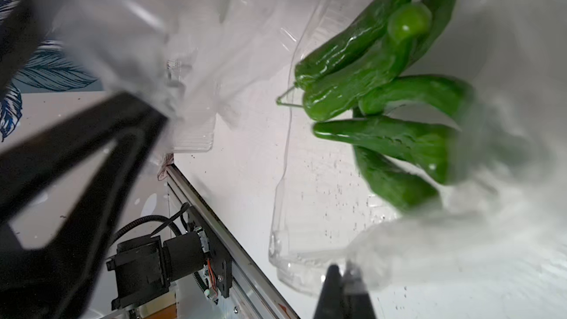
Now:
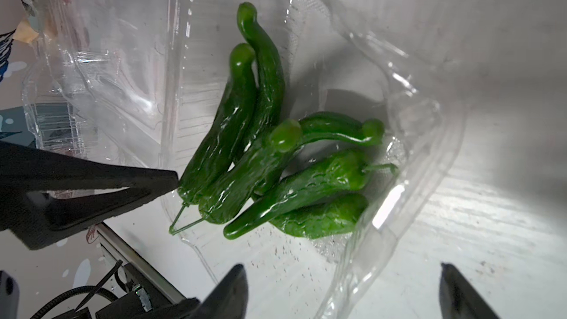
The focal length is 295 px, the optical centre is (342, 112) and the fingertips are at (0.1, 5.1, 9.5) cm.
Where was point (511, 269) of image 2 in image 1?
out of view
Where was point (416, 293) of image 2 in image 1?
[516, 303]
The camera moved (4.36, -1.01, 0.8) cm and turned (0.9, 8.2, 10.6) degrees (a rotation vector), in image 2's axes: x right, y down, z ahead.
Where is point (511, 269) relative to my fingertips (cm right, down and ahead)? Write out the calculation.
In image 1: out of view, so can't triangulate
Estimated depth ≈ 12.0 cm
Right of the camera ≈ 6.9 cm
Down from the camera ≈ 6.0 cm
Offset = (right, down, depth) − fingertips = (6.9, 6.0, 12.0) − (0.1, 5.1, 9.5) = (6.8, 0.9, 2.5) cm
Between the fingers? no
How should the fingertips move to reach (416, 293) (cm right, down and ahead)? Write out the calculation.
In image 1: (516, 303)
Lens distortion: small
Corrected for the turn = (516, 303) rotated by (-0.9, -8.2, -10.6) degrees = (494, 265)
Disparity in x = 494 − 416 = 78 px
Pixels from centre = 494 − 342 = 152 px
Depth = (focal length × move right − pixels from centre × move ahead) ÷ disparity = (295 × 4.36 − 152 × 0.8) ÷ 78 = (1286.2 − 121.6) ÷ 78 = 1164.6 ÷ 78 = 14.9 cm
Right of the camera ≈ 3.7 cm
Down from the camera ≈ 8.5 cm
Offset = (right, down, depth) − fingertips = (3.7, 8.5, 14.9) − (0.1, 5.1, 9.5) = (3.6, 3.4, 5.4) cm
Between the fingers? no
